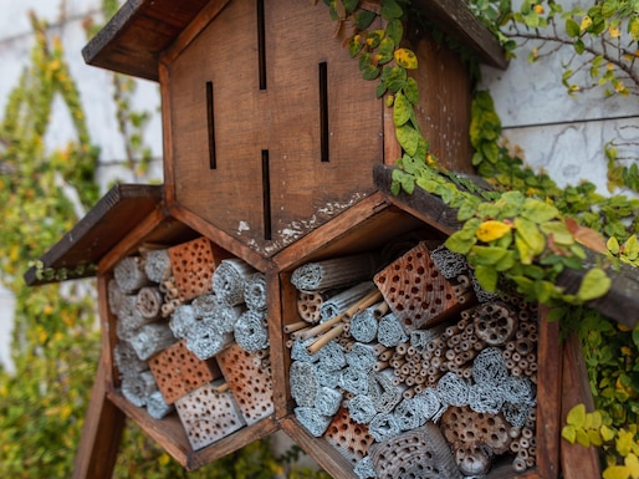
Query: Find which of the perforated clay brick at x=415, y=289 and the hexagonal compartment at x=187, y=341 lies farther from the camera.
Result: The hexagonal compartment.
